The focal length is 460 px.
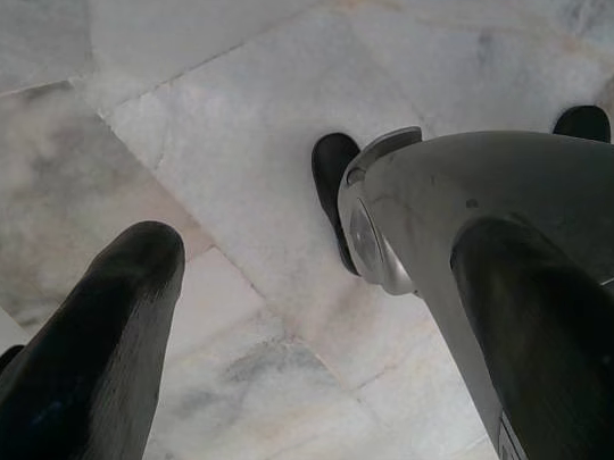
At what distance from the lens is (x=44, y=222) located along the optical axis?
59.0 centimetres

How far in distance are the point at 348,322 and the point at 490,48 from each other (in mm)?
388

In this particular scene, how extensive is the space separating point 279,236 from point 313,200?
0.065 metres

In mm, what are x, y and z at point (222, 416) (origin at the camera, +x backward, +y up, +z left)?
(-656, -270, 121)

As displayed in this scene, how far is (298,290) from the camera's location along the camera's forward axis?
0.618 meters

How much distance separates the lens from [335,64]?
55.7 centimetres

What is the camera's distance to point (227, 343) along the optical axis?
63.2 cm

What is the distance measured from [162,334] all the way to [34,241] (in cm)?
60.5

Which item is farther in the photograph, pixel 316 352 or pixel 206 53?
pixel 316 352

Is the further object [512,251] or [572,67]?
[572,67]

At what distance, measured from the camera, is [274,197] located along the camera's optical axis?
0.590 metres

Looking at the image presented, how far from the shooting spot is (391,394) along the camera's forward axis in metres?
0.655

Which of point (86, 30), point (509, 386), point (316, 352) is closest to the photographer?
point (509, 386)

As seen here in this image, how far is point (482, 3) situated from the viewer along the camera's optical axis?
0.548m

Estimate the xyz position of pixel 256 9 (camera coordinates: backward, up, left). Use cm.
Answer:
(-54.1, 26.1, 5.9)

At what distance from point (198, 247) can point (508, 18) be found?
473 mm

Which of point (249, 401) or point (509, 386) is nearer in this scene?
point (509, 386)

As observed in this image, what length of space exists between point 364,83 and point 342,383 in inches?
15.93

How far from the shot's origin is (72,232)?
1.947 feet

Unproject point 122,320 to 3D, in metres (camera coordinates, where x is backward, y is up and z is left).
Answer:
(-0.065, -0.013, 0.026)

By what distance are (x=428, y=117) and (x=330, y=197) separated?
0.511 ft

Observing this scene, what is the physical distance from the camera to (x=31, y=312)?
0.617m

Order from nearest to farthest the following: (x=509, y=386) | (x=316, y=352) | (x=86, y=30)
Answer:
(x=509, y=386) → (x=86, y=30) → (x=316, y=352)
